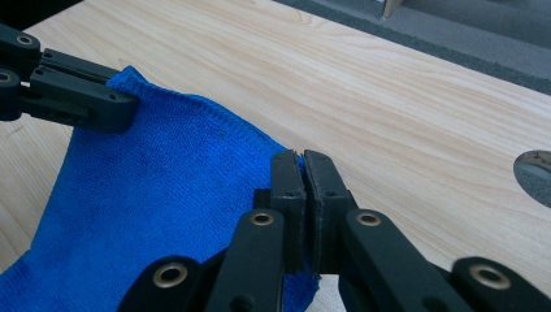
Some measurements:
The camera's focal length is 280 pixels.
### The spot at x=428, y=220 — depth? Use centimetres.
18.5cm.

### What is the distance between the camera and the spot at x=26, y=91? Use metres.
0.111m.

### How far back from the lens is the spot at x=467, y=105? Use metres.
0.236m.

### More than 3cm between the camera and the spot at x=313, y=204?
Yes.

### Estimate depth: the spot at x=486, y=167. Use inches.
8.0in.

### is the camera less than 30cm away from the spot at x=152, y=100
Yes.

